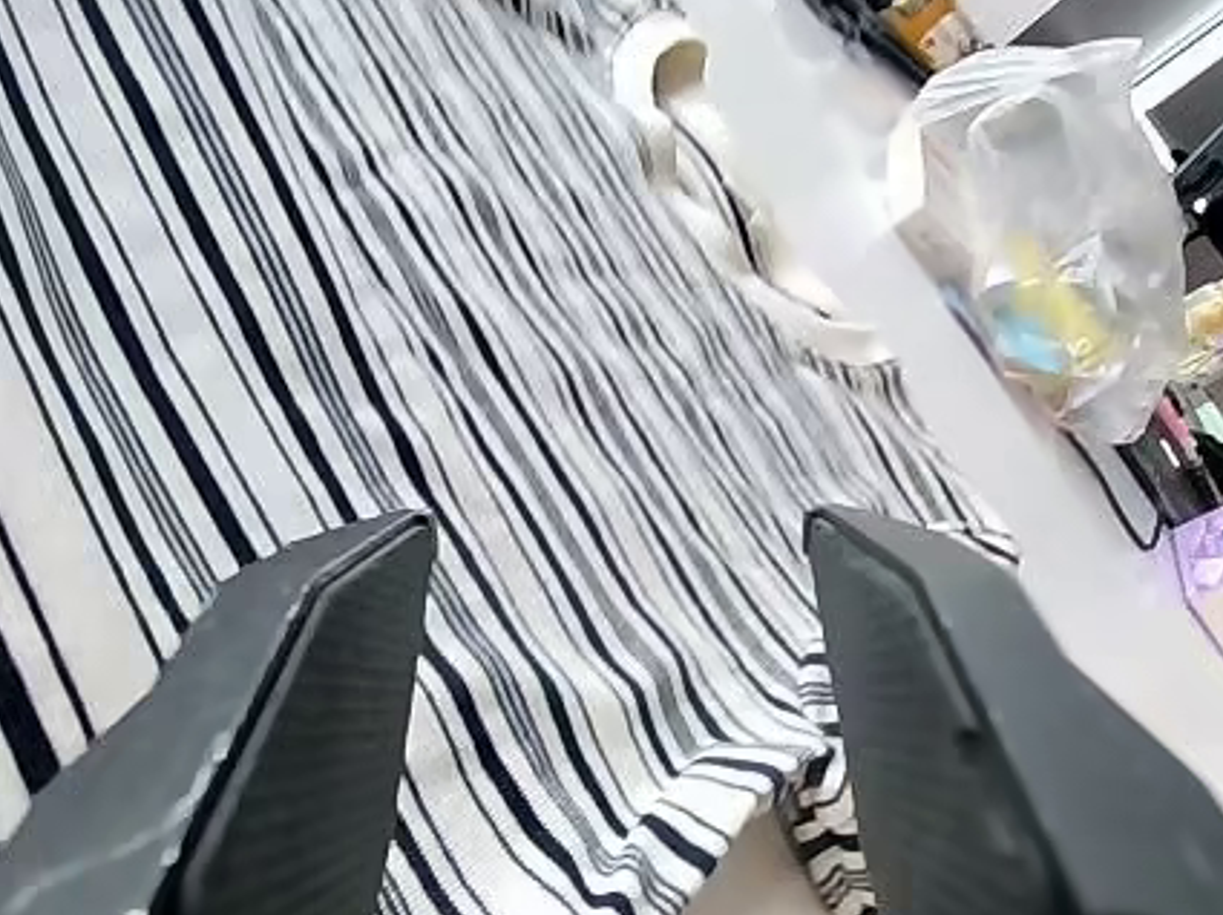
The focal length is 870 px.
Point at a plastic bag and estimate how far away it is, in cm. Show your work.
Location: (1028, 174)
Endpoints: (1000, 51), (1095, 436)
Apparent size = sqrt((1095 - 1000)^2 + (436 - 51)^2) = 397 px
Physical size: about 25.7 cm
Depth = focal length * physical size / apparent size = 870 * 25.7 / 397 = 56.3 cm
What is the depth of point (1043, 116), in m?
0.51
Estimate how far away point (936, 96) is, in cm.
52.3
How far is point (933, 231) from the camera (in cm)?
53.8
